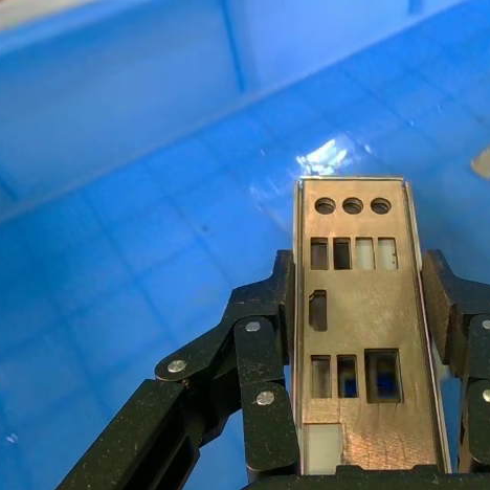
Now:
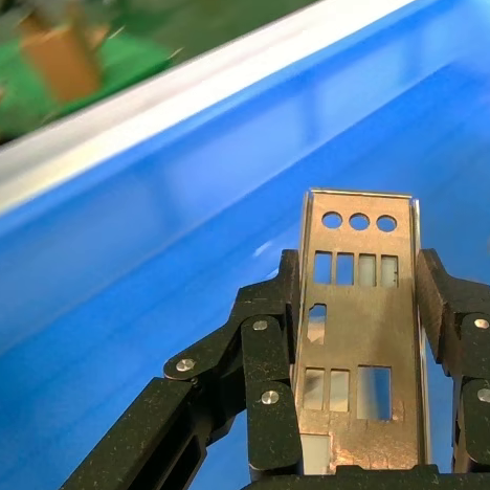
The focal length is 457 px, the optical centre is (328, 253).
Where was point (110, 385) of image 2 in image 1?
[149, 258]
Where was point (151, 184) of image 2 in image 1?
[217, 24]
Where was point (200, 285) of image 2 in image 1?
[262, 161]
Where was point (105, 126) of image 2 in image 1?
out of view
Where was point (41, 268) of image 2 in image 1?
[80, 108]
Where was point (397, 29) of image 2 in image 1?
out of view
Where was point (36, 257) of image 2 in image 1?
[74, 90]
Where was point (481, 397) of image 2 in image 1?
on the gripper
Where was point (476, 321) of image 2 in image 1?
on the gripper
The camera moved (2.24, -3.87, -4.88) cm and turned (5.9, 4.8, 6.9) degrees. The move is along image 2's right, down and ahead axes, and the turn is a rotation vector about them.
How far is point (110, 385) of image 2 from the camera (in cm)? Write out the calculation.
Match in image 1: (149, 258)
Lens distortion: small
Without the rotation = (149, 258) rotated by (-5.9, -4.8, -6.9) degrees = (106, 331)
Shift in y = 331 - 385 = -54 px
Pixels from centre = 331 - 253 = 78 px
Depth = (focal length * move down - pixels from centre * move ahead) / shift = (457 * (-3.87) - 78 * (-4.88)) / (-54) = (-1768.59 - (-380.64)) / (-54) = -1387.95 / (-54) = 25.7 cm
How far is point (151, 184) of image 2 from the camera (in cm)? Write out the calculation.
Match in image 1: (217, 24)
Lens distortion: small
Without the rotation = (217, 24) rotated by (-5.9, -4.8, -6.9) degrees = (158, 92)
Shift in y = 92 - 184 = -92 px
Pixels from centre = 92 - 253 = -161 px
Depth = (focal length * move down - pixels from centre * move ahead) / shift = (457 * (-3.87) - (-161) * (-4.88)) / (-92) = (-1768.59 - 785.68) / (-92) = -2554.27 / (-92) = 27.8 cm
